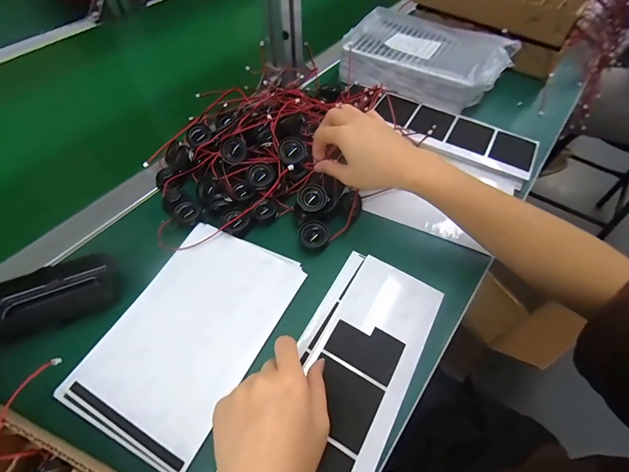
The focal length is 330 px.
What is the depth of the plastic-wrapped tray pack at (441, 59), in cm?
48.2
